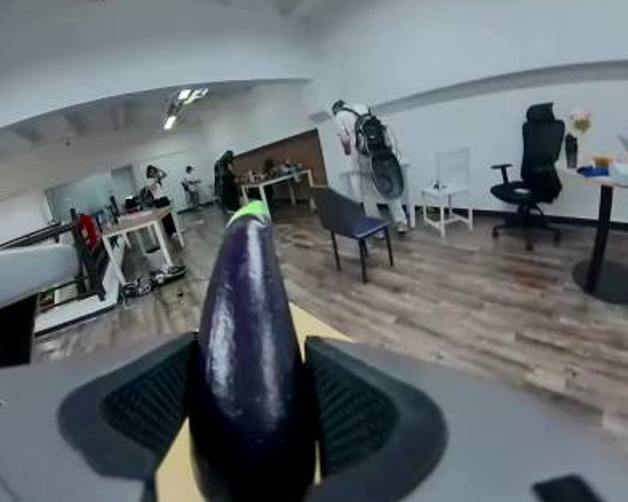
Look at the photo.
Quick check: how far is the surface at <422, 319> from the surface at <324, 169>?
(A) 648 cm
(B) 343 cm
(B)
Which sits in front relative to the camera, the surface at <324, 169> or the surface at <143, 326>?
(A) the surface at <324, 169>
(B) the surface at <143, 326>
(B)
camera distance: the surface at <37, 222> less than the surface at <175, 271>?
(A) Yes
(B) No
(B)
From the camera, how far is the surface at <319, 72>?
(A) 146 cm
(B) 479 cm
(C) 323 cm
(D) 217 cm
(C)
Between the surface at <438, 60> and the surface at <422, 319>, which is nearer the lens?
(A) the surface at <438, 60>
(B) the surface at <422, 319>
(B)
